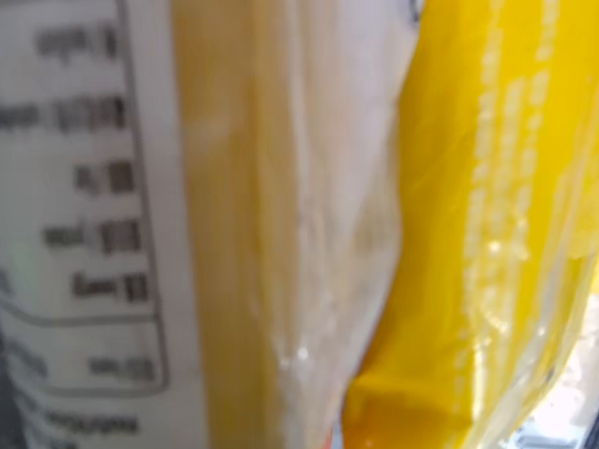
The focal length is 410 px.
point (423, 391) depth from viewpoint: 3.9in
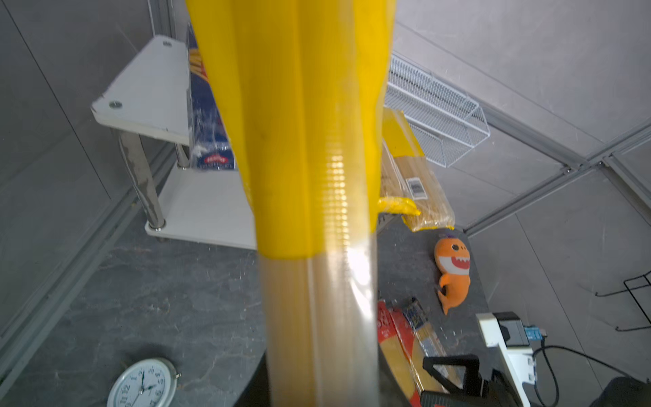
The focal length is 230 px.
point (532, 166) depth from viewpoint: 28.6in
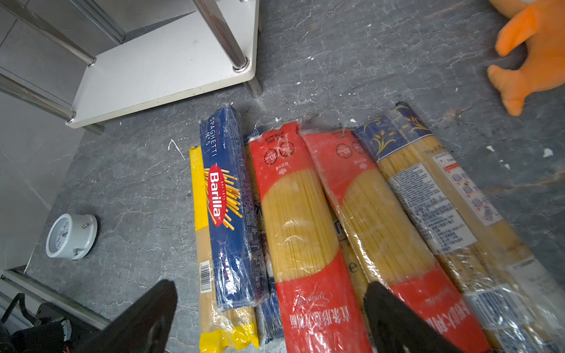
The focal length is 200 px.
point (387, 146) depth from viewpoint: 9.7in
